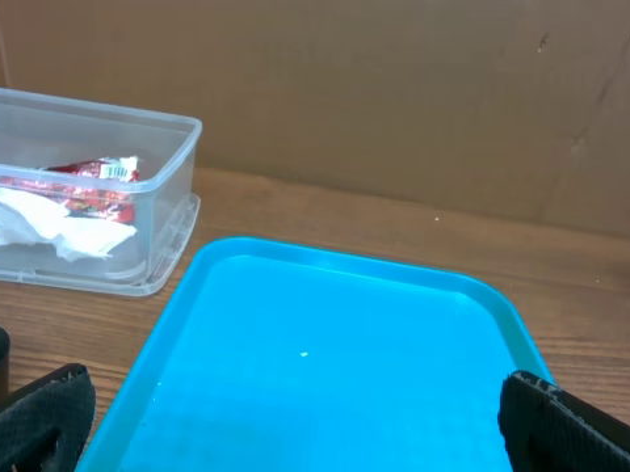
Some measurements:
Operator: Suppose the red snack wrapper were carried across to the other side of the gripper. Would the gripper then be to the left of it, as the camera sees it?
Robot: Yes
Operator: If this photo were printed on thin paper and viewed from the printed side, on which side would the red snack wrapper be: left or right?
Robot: Left
